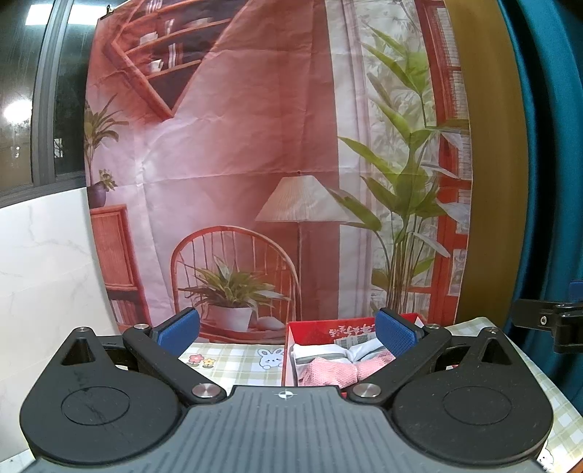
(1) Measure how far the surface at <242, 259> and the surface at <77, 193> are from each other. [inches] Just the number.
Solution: 30.5
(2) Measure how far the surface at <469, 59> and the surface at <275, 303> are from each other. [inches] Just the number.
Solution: 37.4
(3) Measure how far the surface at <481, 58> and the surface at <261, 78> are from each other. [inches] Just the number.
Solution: 26.5
